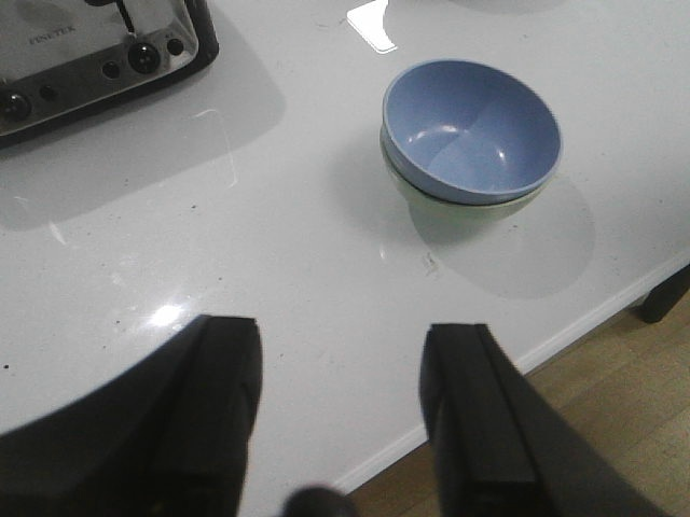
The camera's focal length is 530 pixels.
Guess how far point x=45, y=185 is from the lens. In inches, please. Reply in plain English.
The camera is separated from point x=45, y=185 by 18.2 inches.
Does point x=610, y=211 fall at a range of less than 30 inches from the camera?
yes
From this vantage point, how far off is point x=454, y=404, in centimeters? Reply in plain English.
The camera is separated from point x=454, y=404 by 8.9 centimeters.
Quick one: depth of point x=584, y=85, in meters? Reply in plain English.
Along the camera's viewing axis, point x=584, y=85 is 0.508 meters out.
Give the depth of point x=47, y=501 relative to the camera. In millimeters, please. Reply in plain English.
The distance between the lens and point x=47, y=501 is 60 millimeters.
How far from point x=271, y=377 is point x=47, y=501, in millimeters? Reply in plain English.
The straight-line distance between point x=47, y=501 and point x=271, y=377 is 309 millimeters.
